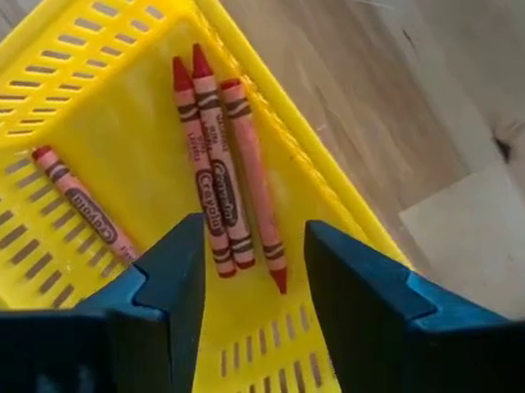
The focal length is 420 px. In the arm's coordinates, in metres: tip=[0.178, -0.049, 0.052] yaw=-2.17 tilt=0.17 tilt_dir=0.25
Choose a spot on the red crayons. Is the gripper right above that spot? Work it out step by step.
Red crayons: pixel (221, 176)
Going straight down, the gripper lands at: (271, 172)
Offset right in the image: about -0.020 m
Offset up in the image: about -0.001 m
Image right, in the arm's axes = (cos(yaw), sin(yaw)) = (cos(-2.17), sin(-2.17)) = (-0.564, -0.826)
Image up, in the arm's axes = (-sin(yaw), cos(yaw)) = (0.826, -0.564)
Move = offset right * image right + offset up * image up = -0.020 * (-0.564, -0.826) + (-0.001) * (0.826, -0.564) = (0.010, 0.017) m
Target = tip + move = (0.178, -0.049) + (0.010, 0.017) = (0.188, -0.032) m
Distance to move = sqrt(0.010^2 + 0.017^2) = 0.01972 m
Lined up (within 0.02 m)? 0.01972 < 0.02, so yes
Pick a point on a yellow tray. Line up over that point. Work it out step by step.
Yellow tray: pixel (1, 125)
Going straight down, the gripper lands at: (271, 172)
Offset right in the image: about -0.094 m
Offset up in the image: about 0.022 m
Image right, in the arm's axes = (cos(yaw), sin(yaw)) = (cos(-2.17), sin(-2.17)) = (-0.564, -0.826)
Image up, in the arm's axes = (-sin(yaw), cos(yaw)) = (0.826, -0.564)
Move = offset right * image right + offset up * image up = -0.094 * (-0.564, -0.826) + 0.022 * (0.826, -0.564) = (0.071, 0.065) m
Target = tip + move = (0.178, -0.049) + (0.071, 0.065) = (0.249, 0.016) m
Distance to move = sqrt(0.071^2 + 0.065^2) = 0.096 m
Lined up to begin with (within 0.02 m)? 0.096 >= 0.02, so no
